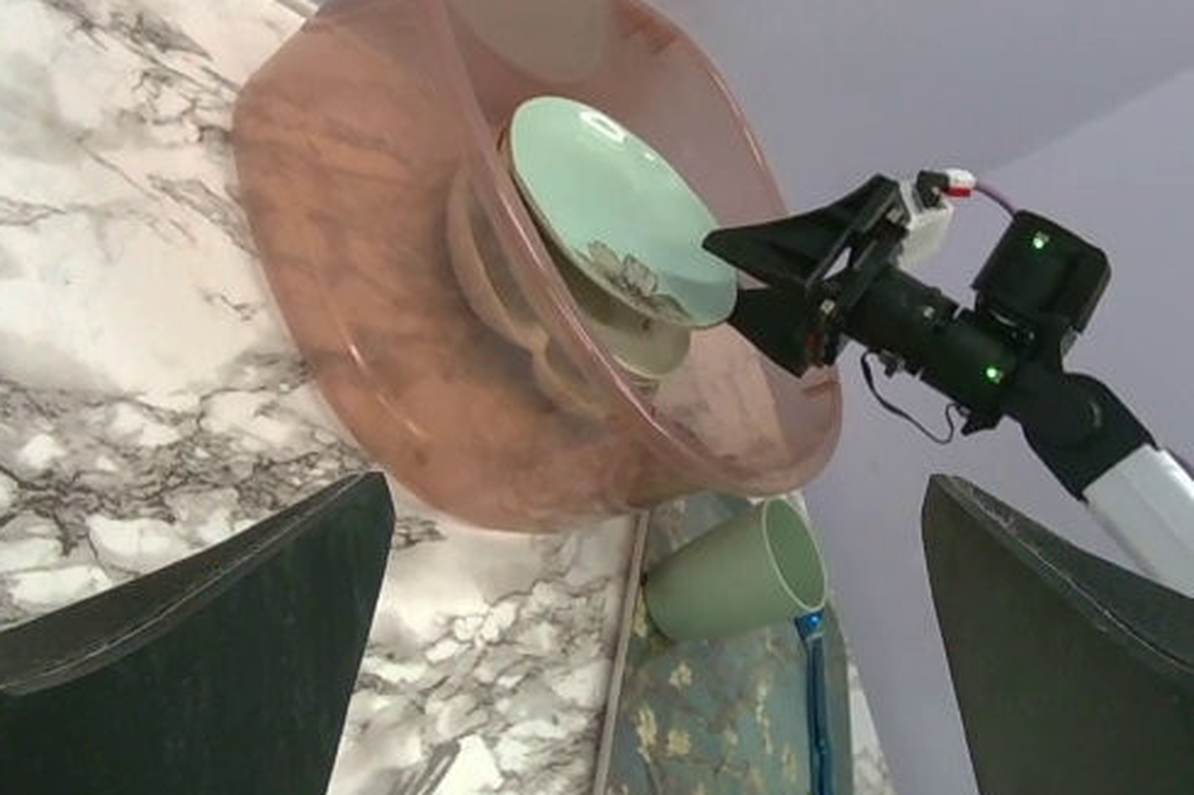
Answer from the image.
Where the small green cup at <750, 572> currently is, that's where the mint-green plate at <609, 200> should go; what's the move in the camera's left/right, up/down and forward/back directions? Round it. 0.10 m right, 0.25 m down, 0.09 m back
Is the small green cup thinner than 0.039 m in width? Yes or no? no
